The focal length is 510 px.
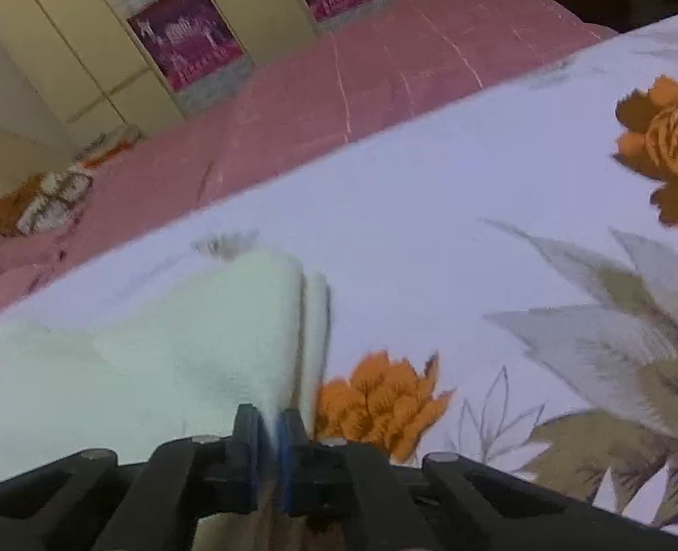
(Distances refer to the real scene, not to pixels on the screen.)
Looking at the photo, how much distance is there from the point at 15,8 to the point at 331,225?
2513 mm

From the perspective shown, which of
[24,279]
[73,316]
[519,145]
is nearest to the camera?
[519,145]

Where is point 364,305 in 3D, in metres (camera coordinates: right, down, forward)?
(0.010, 0.012, 0.205)

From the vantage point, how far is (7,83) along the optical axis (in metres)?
1.87

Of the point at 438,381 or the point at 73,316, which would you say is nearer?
the point at 438,381

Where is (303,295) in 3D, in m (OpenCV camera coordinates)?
(-0.013, 0.008, 0.191)

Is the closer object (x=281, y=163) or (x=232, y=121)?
(x=281, y=163)

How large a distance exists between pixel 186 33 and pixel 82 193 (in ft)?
3.07

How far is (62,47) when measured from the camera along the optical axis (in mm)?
1990

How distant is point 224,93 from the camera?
2.26 meters

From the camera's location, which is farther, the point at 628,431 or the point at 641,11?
the point at 641,11

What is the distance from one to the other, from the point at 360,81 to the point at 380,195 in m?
0.97

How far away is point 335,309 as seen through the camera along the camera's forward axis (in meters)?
0.21

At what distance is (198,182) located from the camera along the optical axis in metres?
1.22

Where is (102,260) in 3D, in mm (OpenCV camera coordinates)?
(-171, -12, 340)

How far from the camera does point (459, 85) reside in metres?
0.90

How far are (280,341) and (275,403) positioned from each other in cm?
2.4

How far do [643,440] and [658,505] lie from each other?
20 millimetres

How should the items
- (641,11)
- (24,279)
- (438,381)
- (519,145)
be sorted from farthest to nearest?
(641,11)
(24,279)
(519,145)
(438,381)

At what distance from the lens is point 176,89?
221.6cm

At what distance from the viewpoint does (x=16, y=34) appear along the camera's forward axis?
189.8cm

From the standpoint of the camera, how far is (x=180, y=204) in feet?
3.83

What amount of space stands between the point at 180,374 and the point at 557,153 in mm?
191
